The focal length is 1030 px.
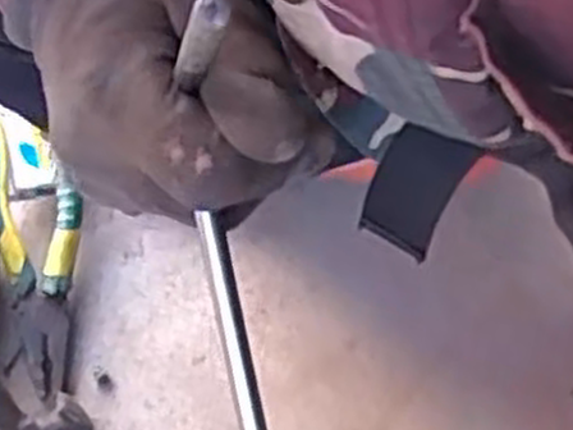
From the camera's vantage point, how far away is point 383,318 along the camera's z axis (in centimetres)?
63.8

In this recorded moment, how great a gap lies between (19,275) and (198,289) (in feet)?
0.376

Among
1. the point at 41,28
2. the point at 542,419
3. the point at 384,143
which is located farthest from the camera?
the point at 542,419

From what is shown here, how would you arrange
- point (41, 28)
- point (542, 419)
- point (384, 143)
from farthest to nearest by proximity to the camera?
point (542, 419) > point (384, 143) > point (41, 28)

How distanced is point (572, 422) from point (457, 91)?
0.399 m

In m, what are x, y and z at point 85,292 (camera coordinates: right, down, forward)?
(-0.131, 0.050, 0.661)

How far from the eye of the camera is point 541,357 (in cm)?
62.7

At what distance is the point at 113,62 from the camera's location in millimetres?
305

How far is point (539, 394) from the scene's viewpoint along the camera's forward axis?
0.616 m

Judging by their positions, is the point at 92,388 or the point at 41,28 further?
the point at 92,388

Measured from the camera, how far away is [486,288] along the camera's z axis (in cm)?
64.8

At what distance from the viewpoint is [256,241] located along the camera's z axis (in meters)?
0.663

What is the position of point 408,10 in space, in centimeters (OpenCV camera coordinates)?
(2.6, -4.3, 22.1)

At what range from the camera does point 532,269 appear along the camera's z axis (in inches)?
25.65

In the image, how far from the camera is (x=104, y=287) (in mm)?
665

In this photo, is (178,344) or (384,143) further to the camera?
(178,344)

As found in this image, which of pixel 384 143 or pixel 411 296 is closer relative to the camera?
pixel 384 143

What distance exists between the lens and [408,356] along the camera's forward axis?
2.065ft

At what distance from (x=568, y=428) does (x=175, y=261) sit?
263 millimetres

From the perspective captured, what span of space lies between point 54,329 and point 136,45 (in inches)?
14.28

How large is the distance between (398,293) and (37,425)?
23.4cm

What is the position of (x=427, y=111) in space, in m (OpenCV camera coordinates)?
(0.038, -0.028, 0.283)

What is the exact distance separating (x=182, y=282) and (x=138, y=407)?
0.088 metres
